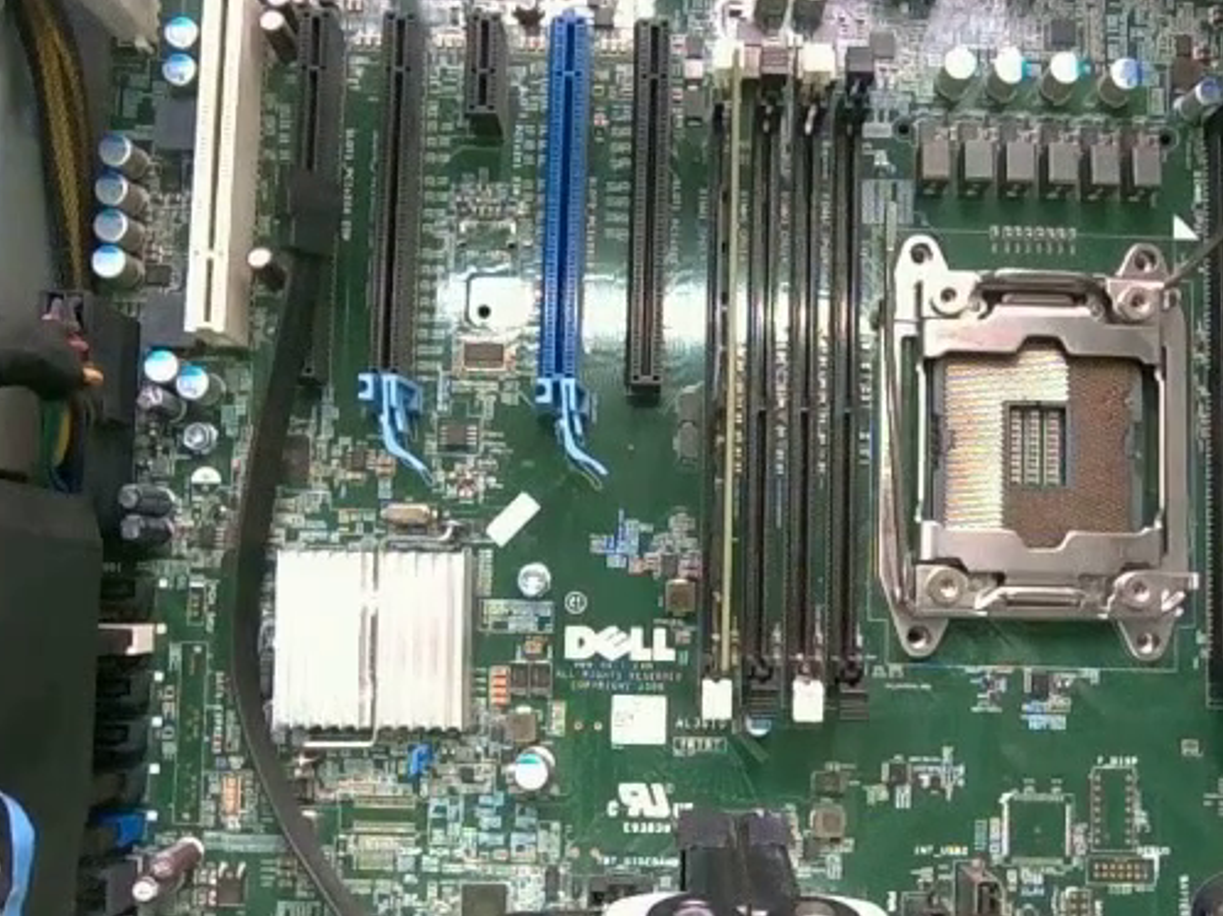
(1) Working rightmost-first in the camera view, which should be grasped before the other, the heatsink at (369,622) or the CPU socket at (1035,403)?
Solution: The CPU socket.
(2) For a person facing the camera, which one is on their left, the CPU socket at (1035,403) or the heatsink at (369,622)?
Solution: The CPU socket.
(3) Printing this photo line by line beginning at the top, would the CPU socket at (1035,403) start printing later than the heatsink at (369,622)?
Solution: No.
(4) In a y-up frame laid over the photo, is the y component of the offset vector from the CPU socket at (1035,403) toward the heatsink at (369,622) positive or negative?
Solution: Negative.
